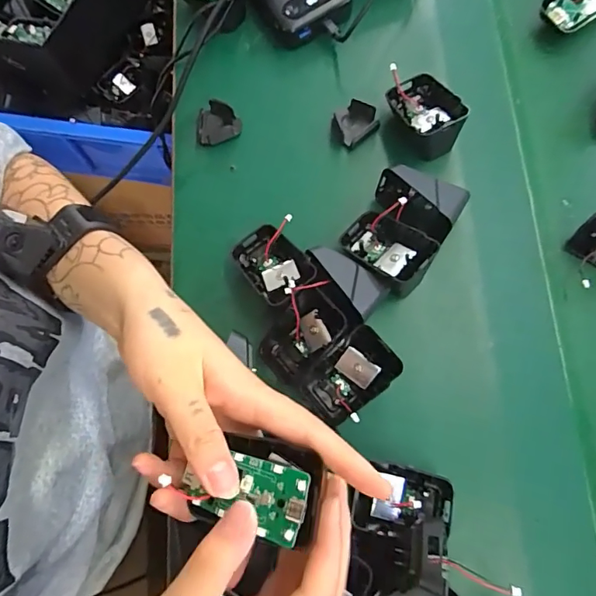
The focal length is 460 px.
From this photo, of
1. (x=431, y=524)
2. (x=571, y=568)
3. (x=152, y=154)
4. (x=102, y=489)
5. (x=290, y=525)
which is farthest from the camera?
(x=152, y=154)

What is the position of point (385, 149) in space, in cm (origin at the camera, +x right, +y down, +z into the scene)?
(7.7, -13.2, 41.6)

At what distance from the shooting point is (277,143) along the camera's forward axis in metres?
0.416

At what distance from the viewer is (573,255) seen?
1.247 feet

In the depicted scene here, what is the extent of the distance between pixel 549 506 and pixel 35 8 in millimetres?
783

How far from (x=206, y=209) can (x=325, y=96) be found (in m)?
0.147

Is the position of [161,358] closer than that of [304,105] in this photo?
Yes

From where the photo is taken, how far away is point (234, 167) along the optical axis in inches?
16.02

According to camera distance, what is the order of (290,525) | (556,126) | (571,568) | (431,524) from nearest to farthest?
(290,525) < (431,524) < (571,568) < (556,126)

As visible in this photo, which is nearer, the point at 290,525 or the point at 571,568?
the point at 290,525

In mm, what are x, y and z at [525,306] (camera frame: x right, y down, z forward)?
(174, 7, 361)

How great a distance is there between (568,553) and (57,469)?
0.357 metres

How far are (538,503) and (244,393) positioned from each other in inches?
9.66

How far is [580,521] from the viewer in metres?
0.327

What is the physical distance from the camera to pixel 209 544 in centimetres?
20.2

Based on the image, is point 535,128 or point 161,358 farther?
point 535,128

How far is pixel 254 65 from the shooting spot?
43.0cm

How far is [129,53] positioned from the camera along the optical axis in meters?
0.690

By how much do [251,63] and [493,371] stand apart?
344 millimetres

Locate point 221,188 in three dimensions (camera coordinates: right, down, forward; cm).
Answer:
(-6.8, -9.7, 40.7)

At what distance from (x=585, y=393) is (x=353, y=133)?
273 millimetres

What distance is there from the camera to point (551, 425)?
1.133 ft

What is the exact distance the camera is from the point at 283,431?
22.5cm
